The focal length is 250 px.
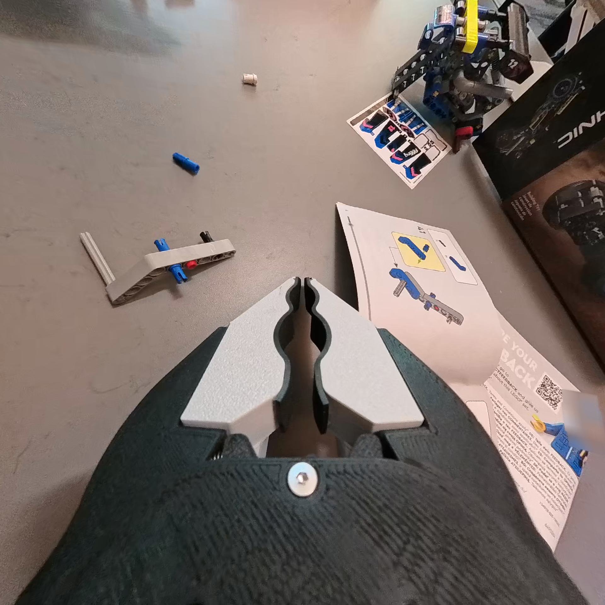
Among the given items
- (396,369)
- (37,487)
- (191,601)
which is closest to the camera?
(191,601)

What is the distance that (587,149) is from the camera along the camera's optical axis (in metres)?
0.187

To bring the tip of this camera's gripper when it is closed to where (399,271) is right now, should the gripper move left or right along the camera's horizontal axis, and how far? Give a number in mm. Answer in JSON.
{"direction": "right", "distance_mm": 61}

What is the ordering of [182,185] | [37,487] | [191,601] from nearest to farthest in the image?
1. [191,601]
2. [37,487]
3. [182,185]

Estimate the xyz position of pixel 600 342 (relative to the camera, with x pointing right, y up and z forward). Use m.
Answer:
(0.255, -0.035, 0.217)

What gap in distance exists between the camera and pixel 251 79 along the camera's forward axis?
18.5 centimetres

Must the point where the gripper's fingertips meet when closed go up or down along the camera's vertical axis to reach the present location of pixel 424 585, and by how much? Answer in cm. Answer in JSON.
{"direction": "down", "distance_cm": 5.7}

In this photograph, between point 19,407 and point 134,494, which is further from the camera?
point 19,407

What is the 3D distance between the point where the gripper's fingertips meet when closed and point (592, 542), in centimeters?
26.4

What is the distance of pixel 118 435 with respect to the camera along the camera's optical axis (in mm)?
61

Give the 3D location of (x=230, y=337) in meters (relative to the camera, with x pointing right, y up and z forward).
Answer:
(-0.026, -0.012, 0.090)

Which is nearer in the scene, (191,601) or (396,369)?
(191,601)

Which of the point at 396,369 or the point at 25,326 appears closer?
the point at 396,369

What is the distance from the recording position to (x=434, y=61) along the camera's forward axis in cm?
21.1

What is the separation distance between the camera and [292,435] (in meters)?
0.132

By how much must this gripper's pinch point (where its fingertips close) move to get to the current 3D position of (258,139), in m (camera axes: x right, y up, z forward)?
(-0.031, 0.099, 0.025)

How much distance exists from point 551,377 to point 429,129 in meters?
0.238

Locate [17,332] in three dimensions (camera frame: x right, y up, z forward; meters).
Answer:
(-0.123, -0.013, 0.109)

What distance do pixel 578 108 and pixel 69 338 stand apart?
351mm

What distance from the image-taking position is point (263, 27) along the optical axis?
20.9 centimetres

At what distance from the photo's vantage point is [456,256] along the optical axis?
0.629 ft

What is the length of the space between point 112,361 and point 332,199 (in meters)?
0.164

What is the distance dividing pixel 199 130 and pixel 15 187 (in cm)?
10.1

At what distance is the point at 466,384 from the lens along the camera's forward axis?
16.8 cm

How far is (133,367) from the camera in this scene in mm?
119

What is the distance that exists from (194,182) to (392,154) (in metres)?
0.165
